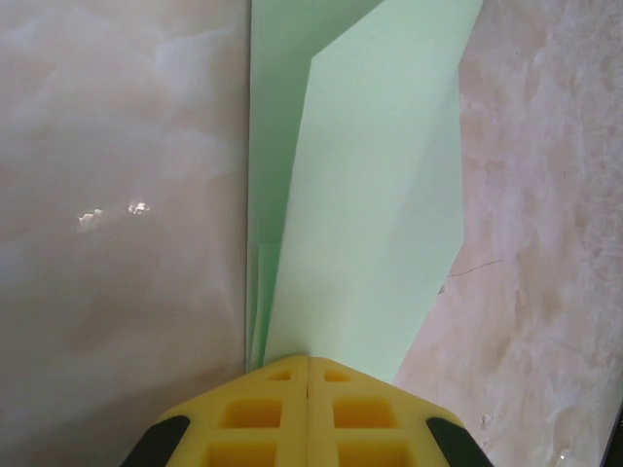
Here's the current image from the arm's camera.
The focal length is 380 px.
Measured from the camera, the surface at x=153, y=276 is 0.074 metres away.
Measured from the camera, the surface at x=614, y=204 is 0.297 metres away.
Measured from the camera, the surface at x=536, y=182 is 0.196 metres away.
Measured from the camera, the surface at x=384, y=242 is 0.116 metres away.
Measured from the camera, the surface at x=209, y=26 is 0.081 metres away.
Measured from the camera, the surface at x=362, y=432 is 0.060 metres away.
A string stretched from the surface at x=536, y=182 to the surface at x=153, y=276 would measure 0.196 metres.
